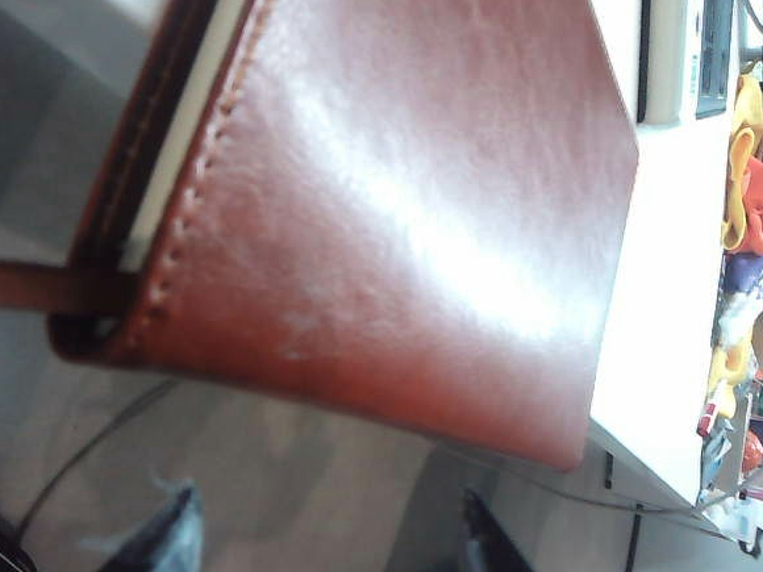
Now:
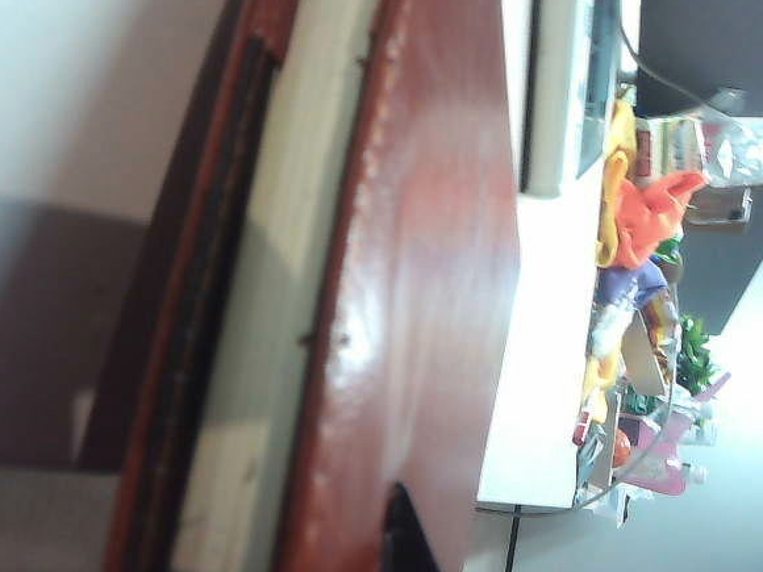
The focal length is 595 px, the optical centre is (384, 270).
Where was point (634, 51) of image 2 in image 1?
[759, 22]
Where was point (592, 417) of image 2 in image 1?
[719, 410]
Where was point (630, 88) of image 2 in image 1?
[756, 65]
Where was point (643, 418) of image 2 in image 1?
out of view
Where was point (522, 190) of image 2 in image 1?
[639, 120]
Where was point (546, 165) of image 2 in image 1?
[663, 92]
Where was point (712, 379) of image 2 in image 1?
out of view
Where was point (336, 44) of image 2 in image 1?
out of view
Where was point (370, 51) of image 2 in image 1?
out of view
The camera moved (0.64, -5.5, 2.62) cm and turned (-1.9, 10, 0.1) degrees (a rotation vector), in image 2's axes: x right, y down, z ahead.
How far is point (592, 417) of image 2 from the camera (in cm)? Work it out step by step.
Match in image 1: (719, 410)
Lens distortion: small
With the camera's turn undone = (719, 410) rotated by (1.9, -10, -0.1) degrees = (592, 379)
Disparity in y = 379 - 417 = -38 px
Pixels from centre = 379 - 270 = 109 px
Depth = (focal length * move down - pixels from centre * move ahead) / disparity = (595 * (-5.5) - 109 * 2.62) / (-38) = (-3272.5 - 285.58) / (-38) = -3558.08 / (-38) = 93.6 cm
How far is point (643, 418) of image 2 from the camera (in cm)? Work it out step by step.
Match in image 1: out of view, so can't triangulate
Estimated depth ~ 116.3 cm
